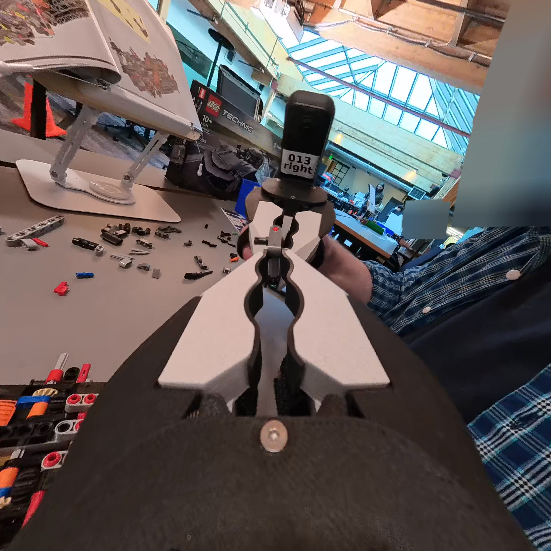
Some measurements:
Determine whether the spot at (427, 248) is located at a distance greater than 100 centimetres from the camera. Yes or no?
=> Yes
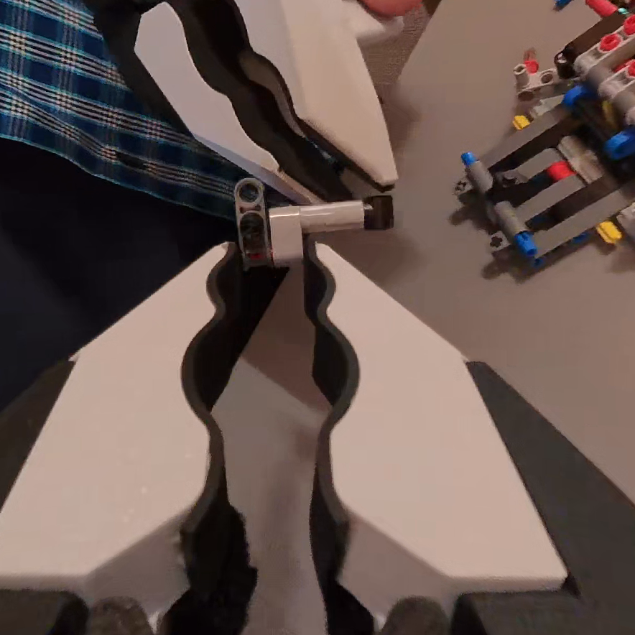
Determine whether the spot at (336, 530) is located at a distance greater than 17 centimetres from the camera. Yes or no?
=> No
